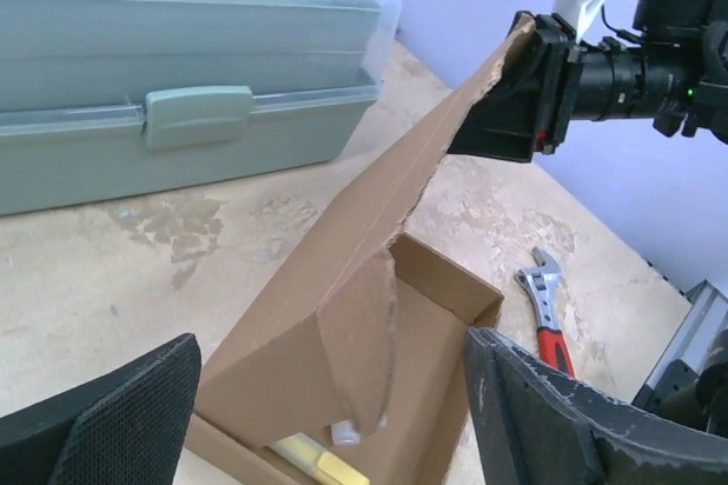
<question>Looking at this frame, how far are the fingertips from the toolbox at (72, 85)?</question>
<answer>34.7cm.</answer>
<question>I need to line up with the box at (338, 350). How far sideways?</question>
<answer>Left 0.2cm.</answer>
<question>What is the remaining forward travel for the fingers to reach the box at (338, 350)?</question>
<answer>2.0cm.</answer>
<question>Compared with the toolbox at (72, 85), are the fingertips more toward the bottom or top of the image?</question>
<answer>Bottom.</answer>
